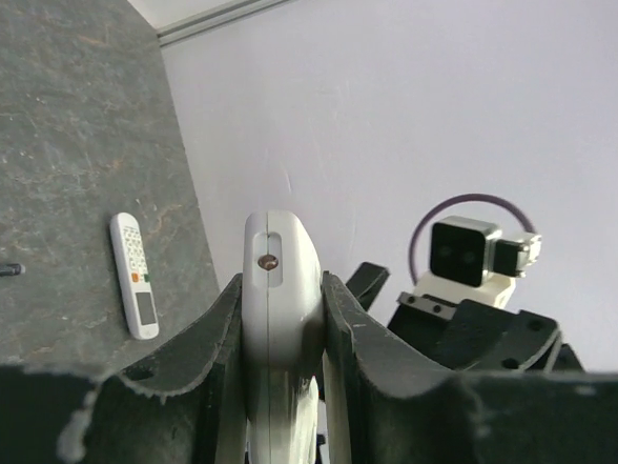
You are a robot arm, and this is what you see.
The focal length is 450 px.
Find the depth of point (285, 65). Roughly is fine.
Around 0.90 metres

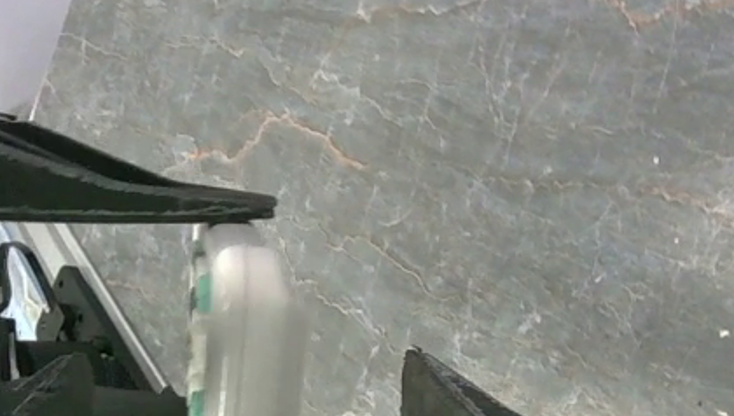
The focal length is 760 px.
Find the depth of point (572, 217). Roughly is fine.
Around 0.30 metres

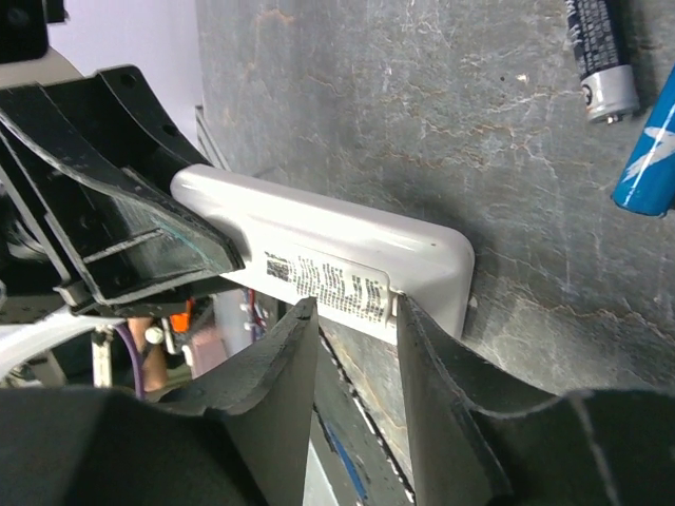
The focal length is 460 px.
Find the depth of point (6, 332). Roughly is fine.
Around 0.41 metres

